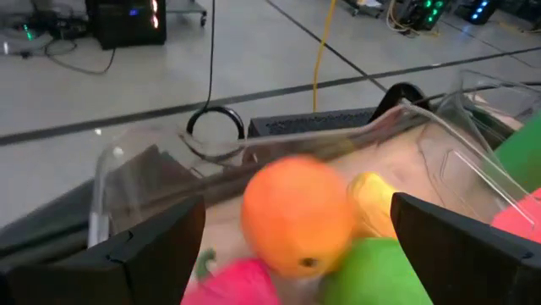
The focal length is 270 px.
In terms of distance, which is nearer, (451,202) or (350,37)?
(451,202)

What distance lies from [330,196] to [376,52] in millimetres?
2971

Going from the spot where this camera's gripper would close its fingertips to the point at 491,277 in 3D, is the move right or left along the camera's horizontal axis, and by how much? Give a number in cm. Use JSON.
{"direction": "right", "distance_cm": 4.1}

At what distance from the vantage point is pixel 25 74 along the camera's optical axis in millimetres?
1507

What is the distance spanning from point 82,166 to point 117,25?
1.146 m

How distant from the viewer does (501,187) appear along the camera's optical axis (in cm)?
32.9

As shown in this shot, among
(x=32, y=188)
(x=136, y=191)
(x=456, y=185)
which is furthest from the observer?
(x=32, y=188)

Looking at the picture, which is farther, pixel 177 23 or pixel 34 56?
pixel 177 23

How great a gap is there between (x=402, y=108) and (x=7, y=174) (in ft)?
4.730

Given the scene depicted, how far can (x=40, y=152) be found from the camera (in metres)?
1.192

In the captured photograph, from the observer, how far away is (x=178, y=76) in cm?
181.4

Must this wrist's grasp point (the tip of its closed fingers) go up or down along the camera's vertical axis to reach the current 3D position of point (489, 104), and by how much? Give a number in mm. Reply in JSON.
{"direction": "up", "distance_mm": 107}

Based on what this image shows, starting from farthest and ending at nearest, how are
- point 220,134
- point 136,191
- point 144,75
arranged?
point 144,75
point 220,134
point 136,191

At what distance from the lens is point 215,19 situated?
2586 millimetres

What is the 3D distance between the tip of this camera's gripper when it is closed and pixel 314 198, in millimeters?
81

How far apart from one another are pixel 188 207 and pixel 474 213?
34.7 cm

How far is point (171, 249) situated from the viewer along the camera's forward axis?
7.9 cm

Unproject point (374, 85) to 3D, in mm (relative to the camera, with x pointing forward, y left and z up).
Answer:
(2298, -854, 587)

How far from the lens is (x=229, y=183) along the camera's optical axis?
9.75 inches

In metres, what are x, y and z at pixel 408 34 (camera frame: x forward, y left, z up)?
(3.461, -1.735, 1.535)

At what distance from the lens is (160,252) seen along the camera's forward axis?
73mm

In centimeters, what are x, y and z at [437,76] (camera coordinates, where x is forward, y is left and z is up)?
(268.3, -162.9, 77.2)

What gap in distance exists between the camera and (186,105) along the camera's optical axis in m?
1.629

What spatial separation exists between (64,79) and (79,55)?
11.23 inches

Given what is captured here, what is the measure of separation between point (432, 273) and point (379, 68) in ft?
8.952

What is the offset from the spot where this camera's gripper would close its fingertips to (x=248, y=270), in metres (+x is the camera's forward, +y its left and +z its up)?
(0.042, 0.024, -0.045)

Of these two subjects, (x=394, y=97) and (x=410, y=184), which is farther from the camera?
(x=394, y=97)
